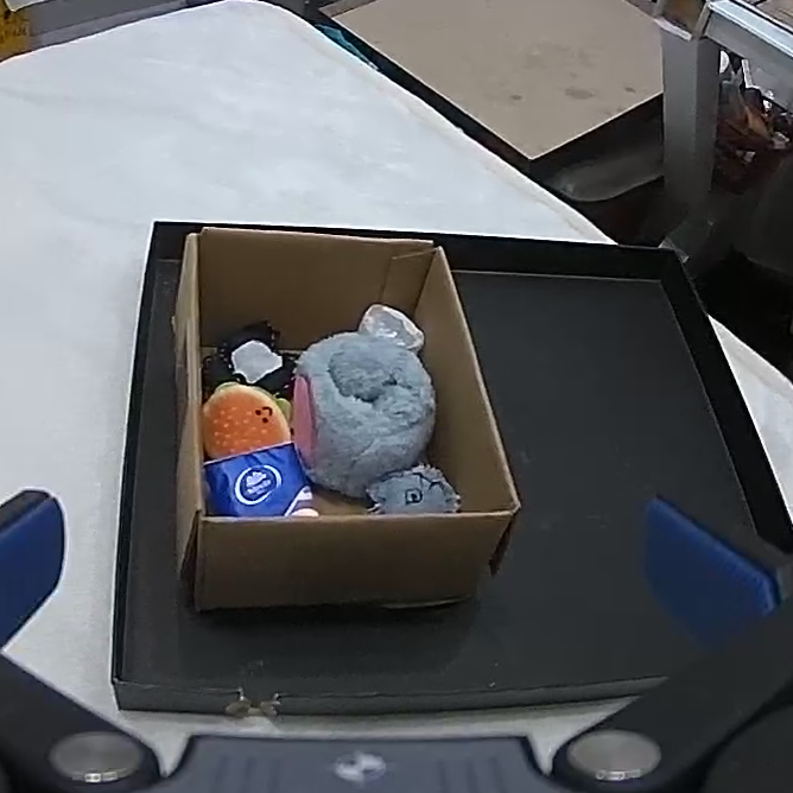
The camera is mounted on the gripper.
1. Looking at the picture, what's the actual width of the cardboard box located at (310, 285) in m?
0.160 meters.
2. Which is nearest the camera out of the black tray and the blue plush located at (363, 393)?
The blue plush.
